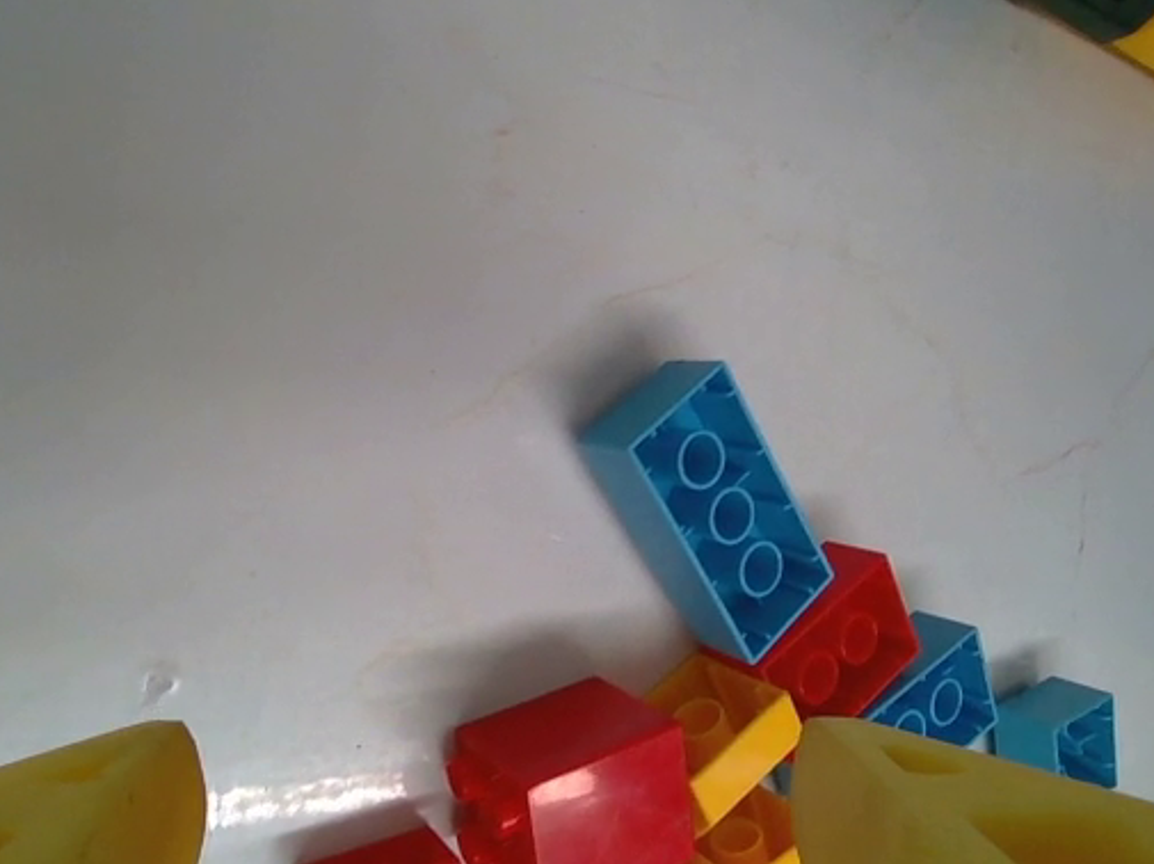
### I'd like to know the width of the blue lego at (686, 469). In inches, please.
1.4 in

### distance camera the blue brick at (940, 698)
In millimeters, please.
246 mm

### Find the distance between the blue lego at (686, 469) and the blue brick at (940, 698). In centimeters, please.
11.3 cm

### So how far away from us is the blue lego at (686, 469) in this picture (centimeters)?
20.1 cm

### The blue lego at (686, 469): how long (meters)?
0.067 m

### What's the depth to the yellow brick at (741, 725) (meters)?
0.209 m

